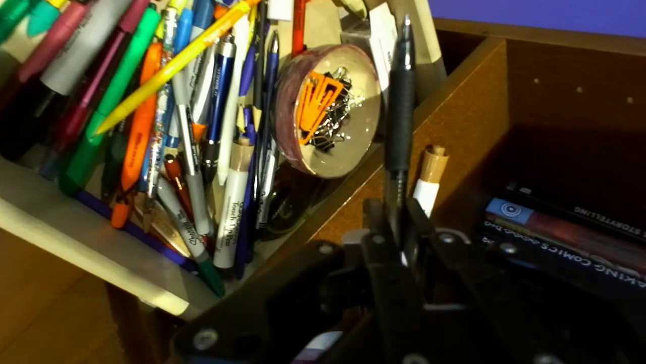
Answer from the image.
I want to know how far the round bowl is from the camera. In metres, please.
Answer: 0.267 m
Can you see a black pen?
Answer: yes
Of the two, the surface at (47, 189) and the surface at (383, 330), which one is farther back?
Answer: the surface at (47, 189)
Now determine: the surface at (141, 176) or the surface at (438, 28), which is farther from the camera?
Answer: the surface at (438, 28)
